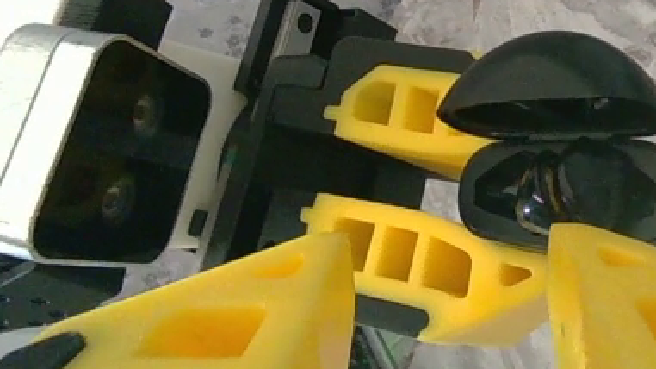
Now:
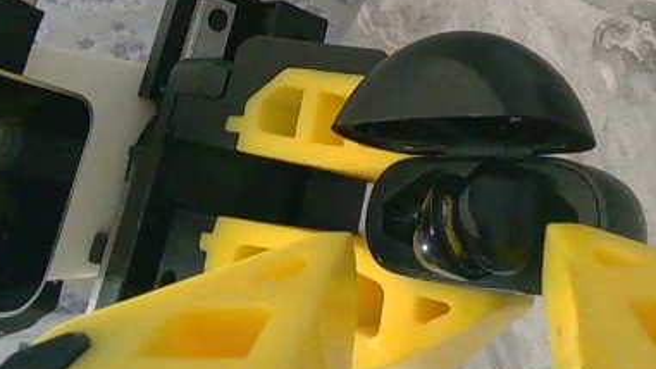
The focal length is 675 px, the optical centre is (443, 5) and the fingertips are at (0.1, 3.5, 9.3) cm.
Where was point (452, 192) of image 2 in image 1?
[551, 164]
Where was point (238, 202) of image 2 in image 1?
[327, 184]
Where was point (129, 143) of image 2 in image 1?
[226, 131]
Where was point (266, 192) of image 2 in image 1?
[348, 176]
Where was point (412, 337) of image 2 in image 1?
[497, 298]
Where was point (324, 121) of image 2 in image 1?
[416, 111]
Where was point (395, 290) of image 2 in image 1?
[482, 257]
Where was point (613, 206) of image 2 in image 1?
out of view
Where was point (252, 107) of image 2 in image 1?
[348, 98]
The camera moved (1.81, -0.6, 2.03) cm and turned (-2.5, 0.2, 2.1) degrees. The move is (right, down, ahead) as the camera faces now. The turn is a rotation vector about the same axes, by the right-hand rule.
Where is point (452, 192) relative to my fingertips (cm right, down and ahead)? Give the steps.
Same point in image 1: (551, 164)
Lens distortion: small
Without the rotation = (551, 164) rotated by (2.5, -0.2, -2.1) degrees = (553, 129)
Disparity in x = 553 - 452 = 101 px
Pixels from centre = 553 - 443 = 110 px
Depth = (focal length × move right - pixels from centre × move ahead) / disparity = (675 × 1.81 - 110 × 2.03) / 101 = (1221.75 - 223.3) / 101 = 998.45 / 101 = 9.9 cm
Right of the camera = (x - centre x) × depth / focal length = (452 - 443) × 9.9 / 675 = 0.1 cm
Down from the camera = (y - centre y) × depth / focal length = (192 - 5) × 9.9 / 675 = 2.7 cm
Offset = (right, down, depth) - fingertips = (0.1, 2.7, 9.9) - (0.1, 3.5, 9.3) = (0.0, -0.8, 0.6) cm
Between the fingers? maybe
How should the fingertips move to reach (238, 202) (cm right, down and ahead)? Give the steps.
Same point in image 1: (327, 184)
Lens distortion: small
Without the rotation = (327, 184) rotated by (2.5, -0.2, -2.1) degrees = (332, 157)
Disparity in x = 332 - 238 = 94 px
Pixels from centre = 332 - 443 = -111 px
Depth = (focal length × move right - pixels from centre × move ahead) / disparity = (675 × 1.81 - (-111) × 2.03) / 94 = (1221.75 - (-225.33)) / 94 = 1447.08 / 94 = 15.4 cm
Right of the camera = (x - centre x) × depth / focal length = (238 - 443) × 15.4 / 675 = -4.7 cm
Down from the camera = (y - centre y) × depth / focal length = (202 - 5) × 15.4 / 675 = 4.5 cm
Offset = (right, down, depth) - fingertips = (-4.7, 4.5, 15.4) - (0.1, 3.5, 9.3) = (-4.8, 1.0, 6.1) cm
Between the fingers? no
